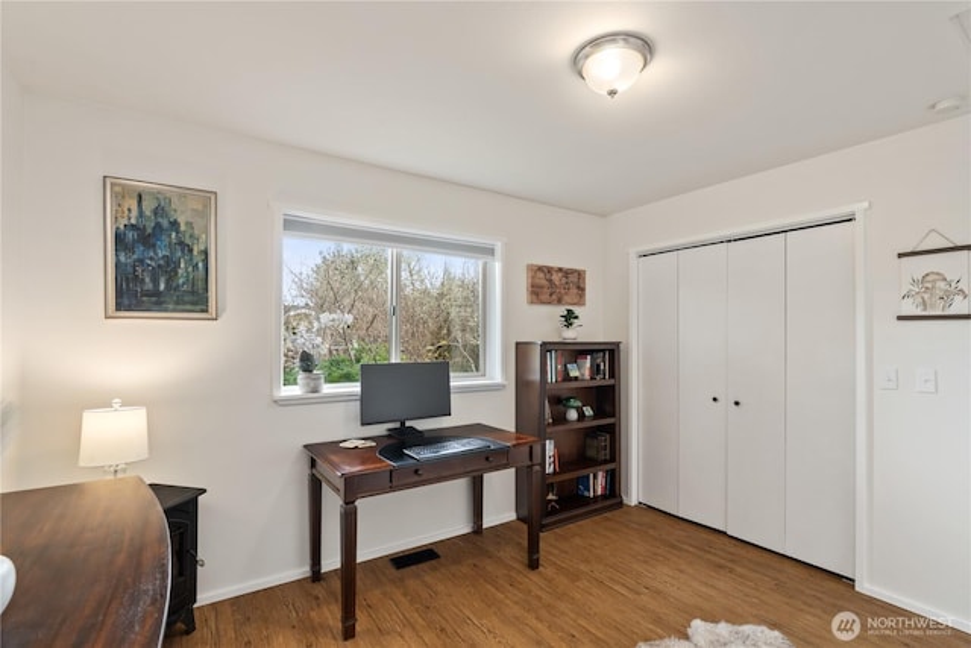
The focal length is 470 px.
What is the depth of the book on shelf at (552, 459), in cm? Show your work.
Edge pixels: (551, 439), (552, 474)
Real size ≈ 27.1 cm
Size in the image = √((552 − 551)² + (474 − 439)²) = 35 px
Depth = focal length × real size ÷ size in the image = 470 × 27.1 ÷ 35 = 363.9 cm
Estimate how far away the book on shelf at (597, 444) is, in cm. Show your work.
Edge pixels: (597, 431), (597, 462)
Real size ≈ 25.3 cm
Size in the image = 462 − 431 = 31 px
Depth = focal length × real size ÷ size in the image = 470 × 25.3 ÷ 31 = 383.6 cm
